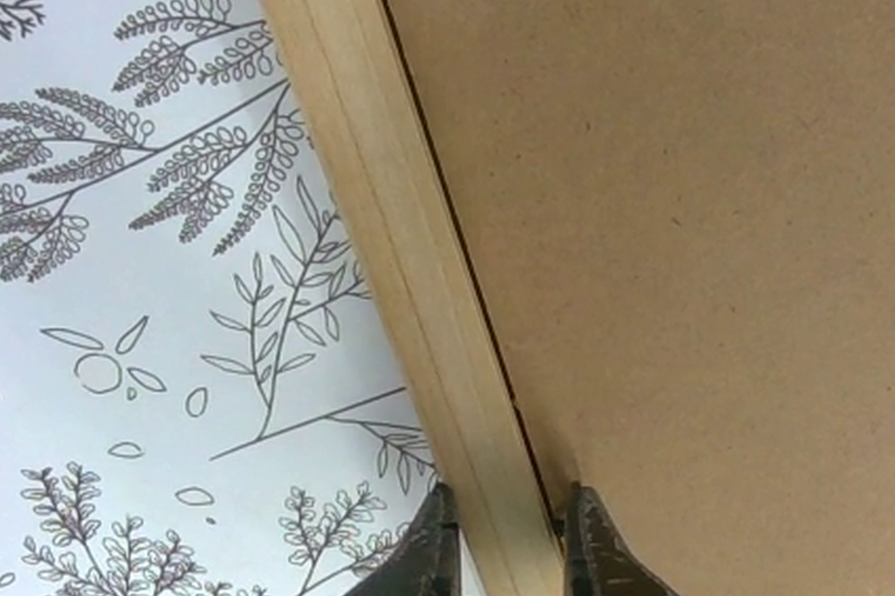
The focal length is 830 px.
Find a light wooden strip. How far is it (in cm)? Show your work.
Pixel: (394, 213)
Opposite edges: (392, 344), (481, 310)
Apparent size = √((481 − 392)² + (344 − 310)²) = 95 px
True size ≈ 1.5 cm
Depth = focal length × true size / apparent size = 830 × 1.5 / 95 = 13.1 cm
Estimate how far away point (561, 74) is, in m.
0.12
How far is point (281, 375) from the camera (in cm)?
15.0
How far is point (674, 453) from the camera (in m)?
0.15
